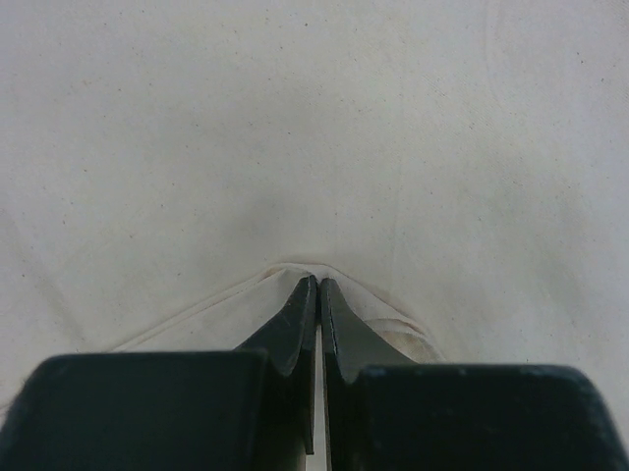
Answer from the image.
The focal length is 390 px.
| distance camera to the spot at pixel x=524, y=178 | 0.148m |
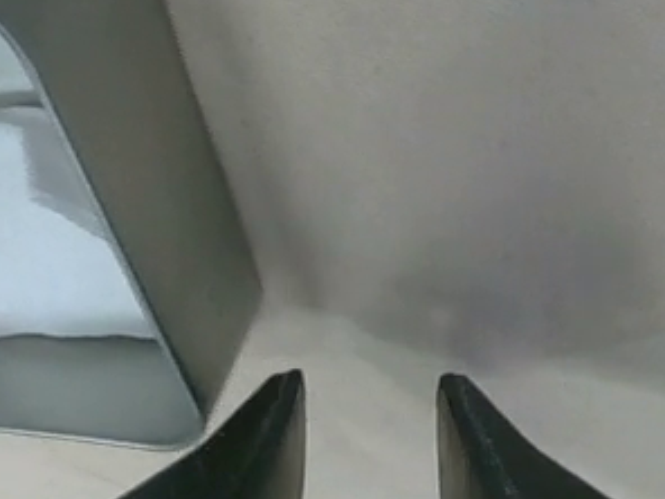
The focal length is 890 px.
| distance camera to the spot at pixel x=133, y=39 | 0.121m |
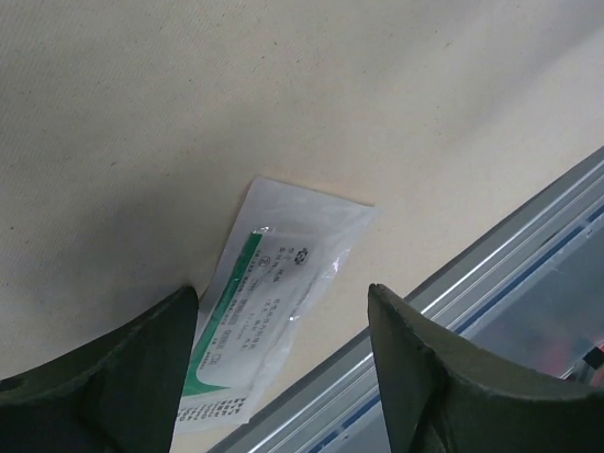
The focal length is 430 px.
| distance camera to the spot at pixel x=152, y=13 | 0.091m |
